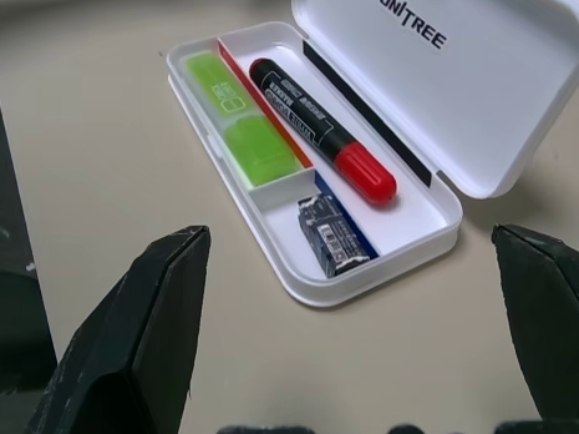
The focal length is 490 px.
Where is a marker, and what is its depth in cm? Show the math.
Location: (323, 131)
Opposite edges: (310, 142), (334, 118)
Size in the image = √((334 − 310)² + (142 − 118)²) = 34 px
True size ≈ 1.7 cm
Distance from the camera = focal length × true size ÷ size in the image = 490 × 1.7 ÷ 34 = 24.5 cm
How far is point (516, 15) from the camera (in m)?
0.191
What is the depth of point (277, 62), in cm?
30.5
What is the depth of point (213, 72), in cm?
28.6
